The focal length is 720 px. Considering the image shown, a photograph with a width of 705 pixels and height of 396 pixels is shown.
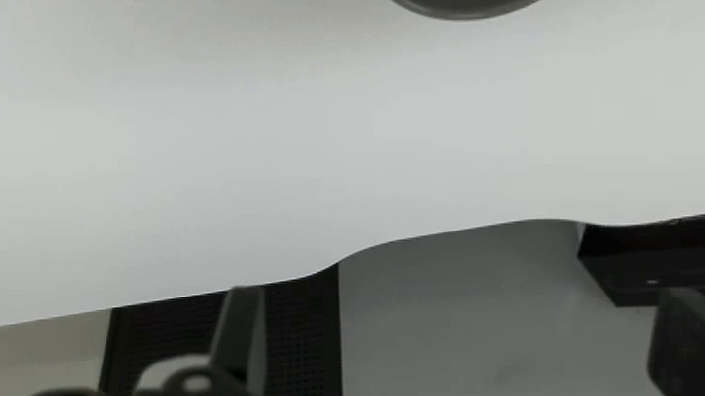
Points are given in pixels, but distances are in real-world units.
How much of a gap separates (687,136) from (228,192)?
32.2 cm

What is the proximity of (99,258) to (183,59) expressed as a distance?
0.225 metres

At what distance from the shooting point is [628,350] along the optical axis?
814mm

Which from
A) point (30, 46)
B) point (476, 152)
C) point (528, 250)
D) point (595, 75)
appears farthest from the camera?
point (528, 250)

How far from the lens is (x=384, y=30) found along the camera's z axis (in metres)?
0.421

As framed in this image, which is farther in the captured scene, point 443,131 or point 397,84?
point 443,131

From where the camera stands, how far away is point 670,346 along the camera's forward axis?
0.504 ft

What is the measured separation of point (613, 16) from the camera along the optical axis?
42.3 cm

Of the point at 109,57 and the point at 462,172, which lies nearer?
the point at 109,57

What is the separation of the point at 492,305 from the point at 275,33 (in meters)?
0.558

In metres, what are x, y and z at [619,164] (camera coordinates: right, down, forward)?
(0.189, -0.024, 0.523)

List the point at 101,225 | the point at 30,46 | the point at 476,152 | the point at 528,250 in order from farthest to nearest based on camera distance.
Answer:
the point at 528,250, the point at 101,225, the point at 476,152, the point at 30,46

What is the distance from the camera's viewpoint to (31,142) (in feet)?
1.553

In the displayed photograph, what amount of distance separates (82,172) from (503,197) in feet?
0.999

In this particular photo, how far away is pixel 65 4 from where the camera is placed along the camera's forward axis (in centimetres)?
39.4

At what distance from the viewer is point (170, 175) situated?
1.656ft

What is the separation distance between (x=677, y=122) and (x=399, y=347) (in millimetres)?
471

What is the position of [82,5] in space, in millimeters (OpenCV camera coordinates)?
(-148, -105, 395)

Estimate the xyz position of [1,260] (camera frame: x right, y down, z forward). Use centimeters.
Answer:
(-28.3, 5.1, 57.3)

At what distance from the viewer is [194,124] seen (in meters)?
0.469

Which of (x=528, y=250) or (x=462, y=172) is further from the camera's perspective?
(x=528, y=250)

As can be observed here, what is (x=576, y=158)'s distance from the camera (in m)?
0.517

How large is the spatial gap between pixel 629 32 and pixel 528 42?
58mm
